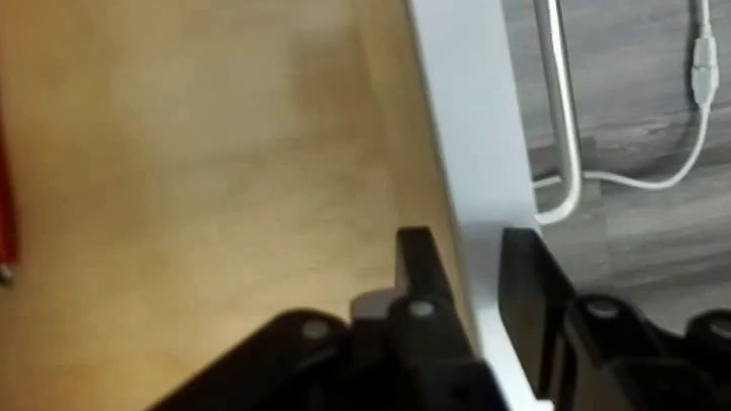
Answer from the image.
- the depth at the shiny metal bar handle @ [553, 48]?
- 9.8 inches
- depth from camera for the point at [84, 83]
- 10.2 inches
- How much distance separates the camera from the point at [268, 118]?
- 10.4 inches
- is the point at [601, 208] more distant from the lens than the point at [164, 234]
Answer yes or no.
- yes
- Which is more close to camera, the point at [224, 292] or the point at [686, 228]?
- the point at [224, 292]
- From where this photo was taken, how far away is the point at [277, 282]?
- 11.0 inches
